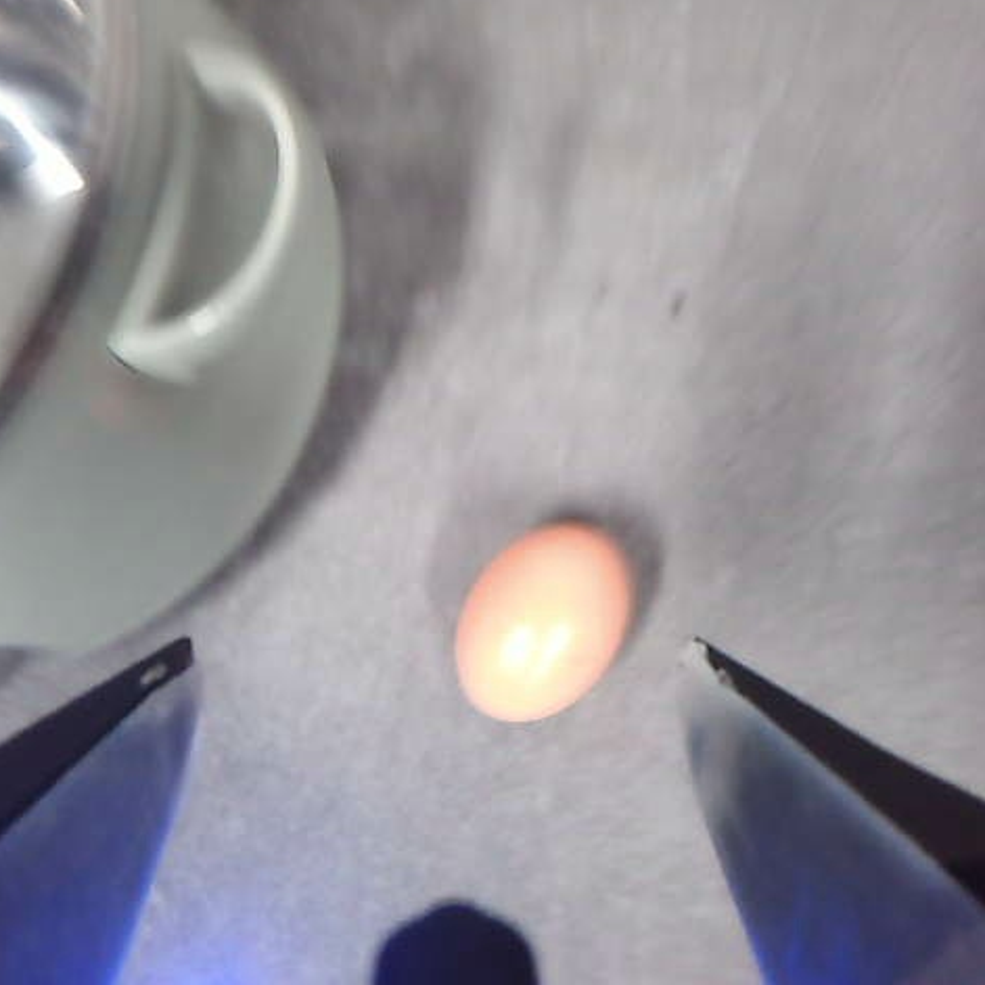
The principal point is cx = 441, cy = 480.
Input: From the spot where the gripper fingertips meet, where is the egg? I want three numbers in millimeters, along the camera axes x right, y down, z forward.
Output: 29, 10, 120
